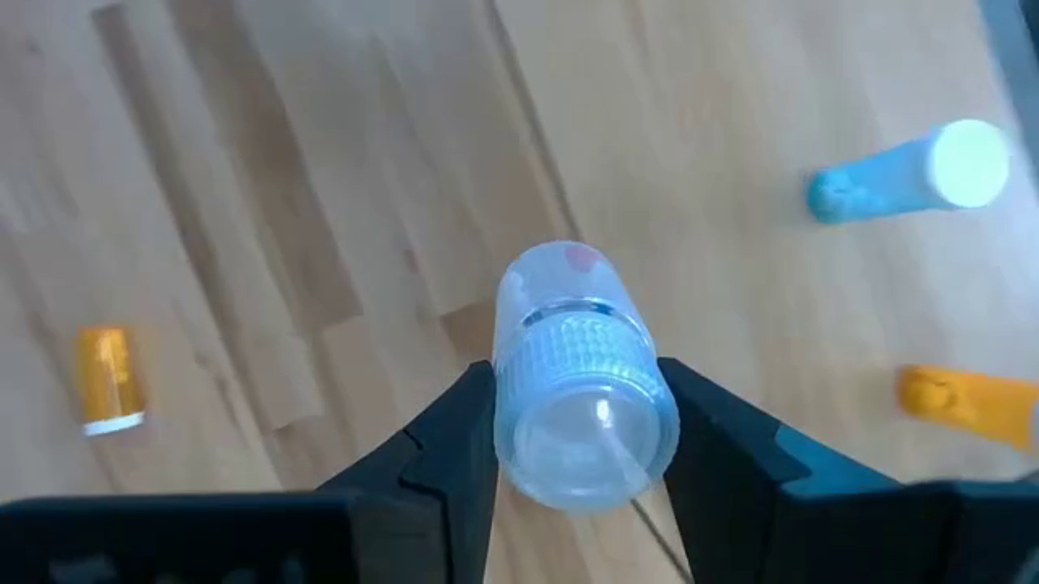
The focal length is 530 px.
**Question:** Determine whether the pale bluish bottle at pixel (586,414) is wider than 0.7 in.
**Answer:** yes

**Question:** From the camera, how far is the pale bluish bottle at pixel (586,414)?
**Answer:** Close to 3.4 in.

